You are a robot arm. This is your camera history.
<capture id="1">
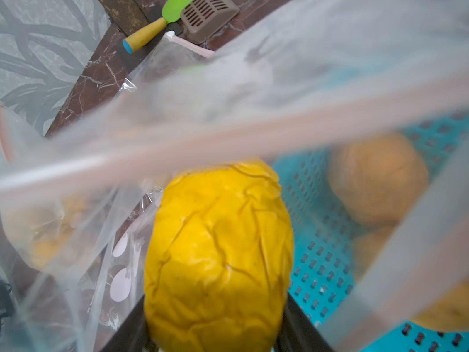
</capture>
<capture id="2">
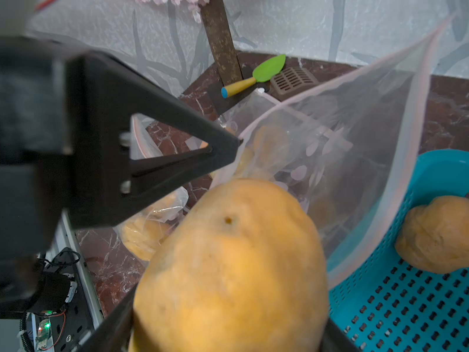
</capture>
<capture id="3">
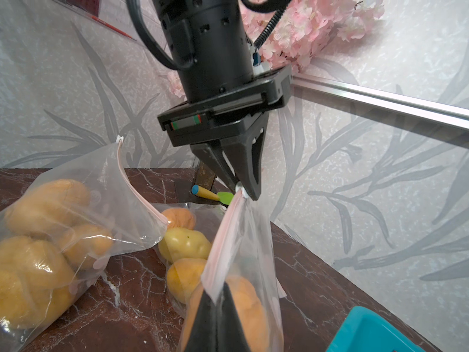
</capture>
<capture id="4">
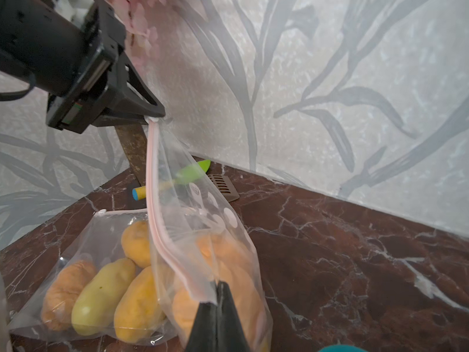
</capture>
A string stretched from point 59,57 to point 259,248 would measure thirty-two centimetres.
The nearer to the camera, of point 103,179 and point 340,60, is point 340,60.
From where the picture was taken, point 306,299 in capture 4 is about twenty-six centimetres away.
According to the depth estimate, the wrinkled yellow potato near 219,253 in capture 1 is six centimetres from the camera.
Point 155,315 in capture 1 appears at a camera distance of six centimetres.
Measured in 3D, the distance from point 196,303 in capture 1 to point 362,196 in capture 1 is fifteen centimetres.
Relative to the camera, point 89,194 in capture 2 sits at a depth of seven centimetres.
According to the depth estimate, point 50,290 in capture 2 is thirty-three centimetres from the camera.
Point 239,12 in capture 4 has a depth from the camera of thirty-five centimetres.
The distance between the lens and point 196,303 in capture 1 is six centimetres.
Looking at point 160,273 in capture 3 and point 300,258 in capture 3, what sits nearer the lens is point 160,273 in capture 3.
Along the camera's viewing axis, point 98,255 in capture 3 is nineteen centimetres out.
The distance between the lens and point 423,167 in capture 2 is twenty-two centimetres.
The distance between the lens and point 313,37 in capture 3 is forty-five centimetres.
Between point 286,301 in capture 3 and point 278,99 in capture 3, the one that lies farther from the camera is point 286,301 in capture 3.
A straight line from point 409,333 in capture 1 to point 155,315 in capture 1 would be twenty-three centimetres long.
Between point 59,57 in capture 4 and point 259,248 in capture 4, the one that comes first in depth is point 59,57 in capture 4.
